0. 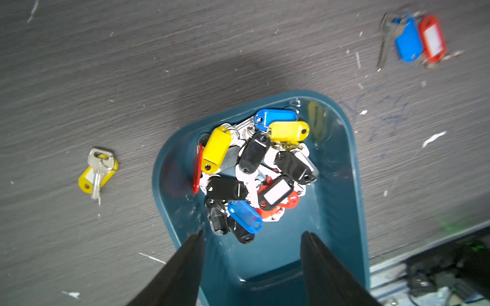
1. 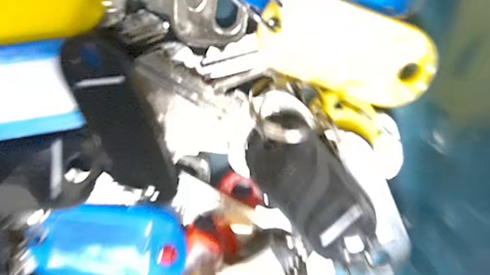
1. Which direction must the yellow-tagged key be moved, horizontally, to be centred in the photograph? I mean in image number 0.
right
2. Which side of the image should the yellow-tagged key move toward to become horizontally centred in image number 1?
left
